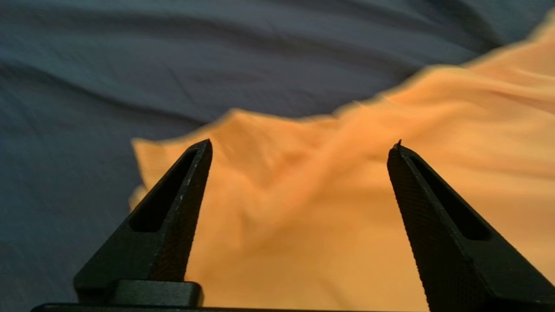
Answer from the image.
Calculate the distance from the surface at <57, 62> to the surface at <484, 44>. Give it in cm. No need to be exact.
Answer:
43cm.
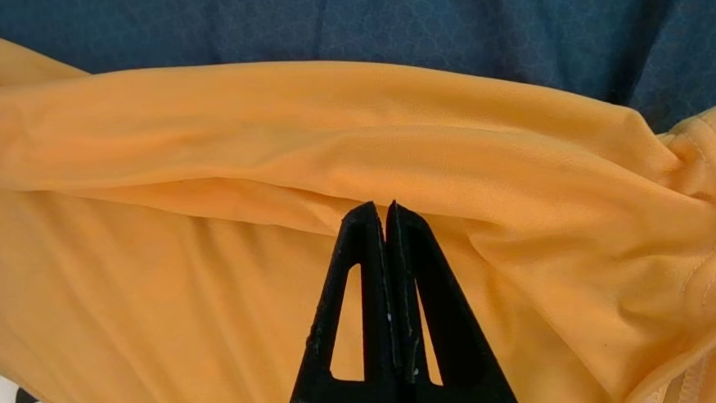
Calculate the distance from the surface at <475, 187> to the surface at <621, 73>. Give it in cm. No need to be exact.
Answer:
8cm.
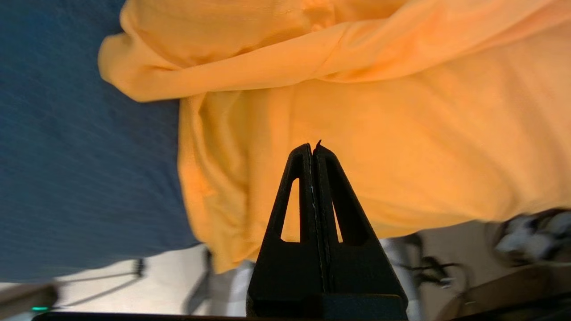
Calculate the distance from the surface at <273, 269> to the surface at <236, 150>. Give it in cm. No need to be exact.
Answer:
14cm.
